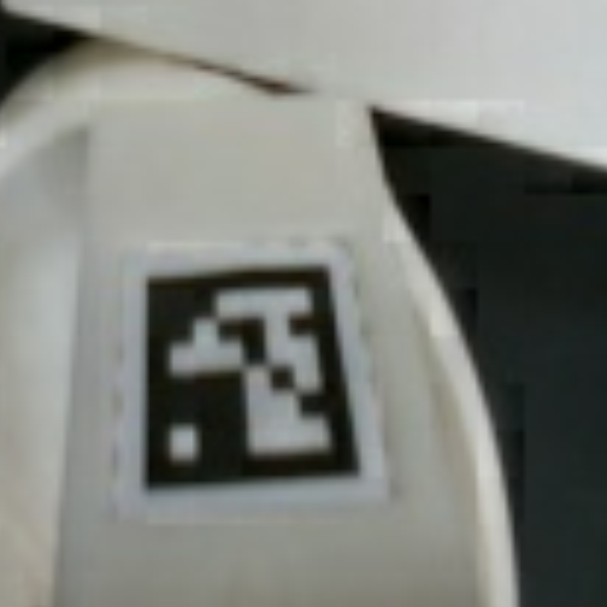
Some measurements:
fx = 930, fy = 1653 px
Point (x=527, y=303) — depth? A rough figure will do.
Approximately 17 cm.
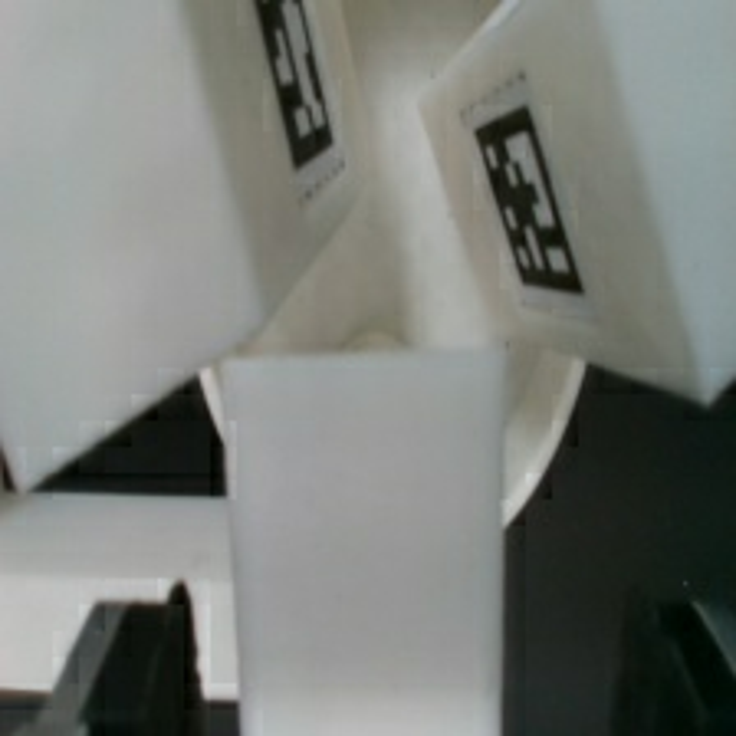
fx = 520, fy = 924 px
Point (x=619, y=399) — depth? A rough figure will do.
Approximately 16 cm.
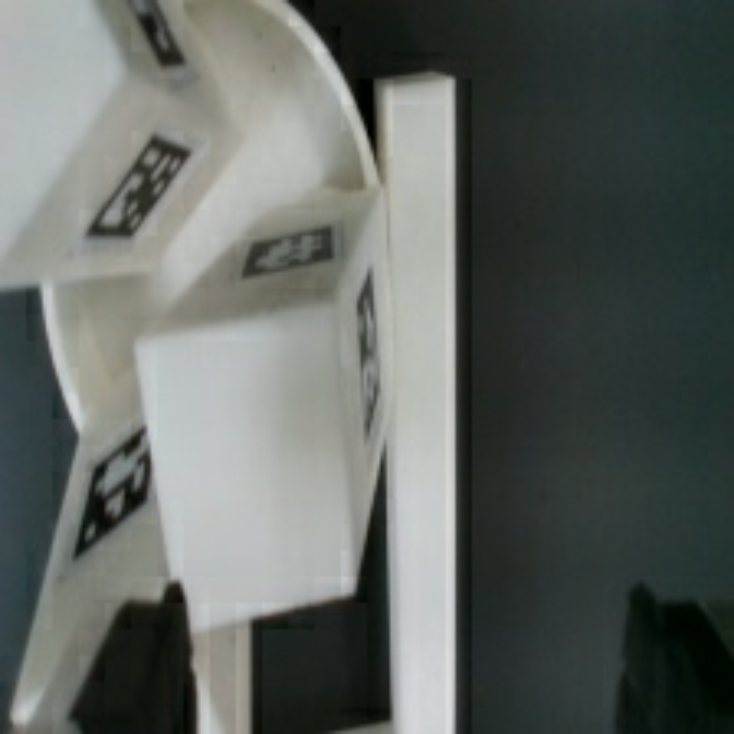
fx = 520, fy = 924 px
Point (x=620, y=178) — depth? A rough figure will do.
Approximately 19 cm.
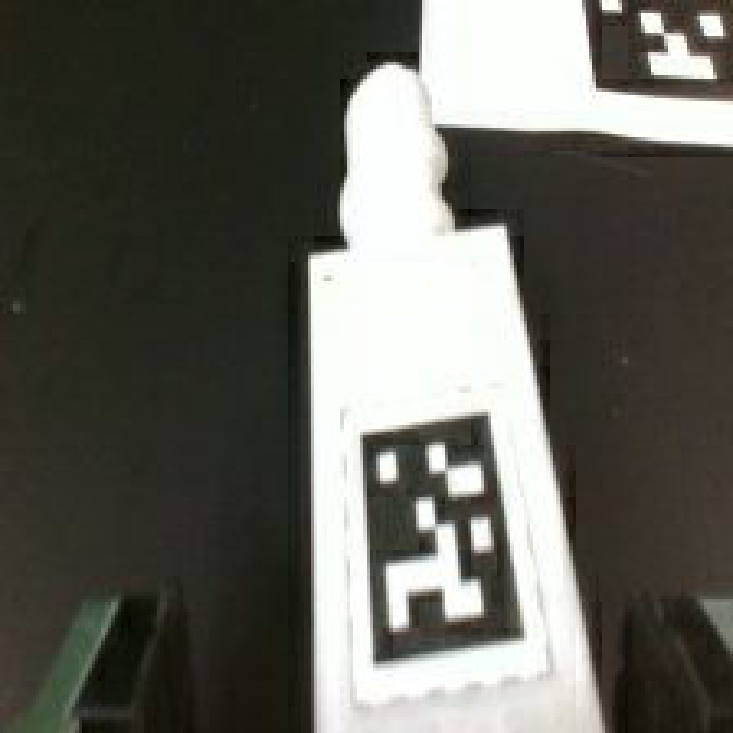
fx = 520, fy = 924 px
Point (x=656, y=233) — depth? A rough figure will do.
Approximately 13 cm.
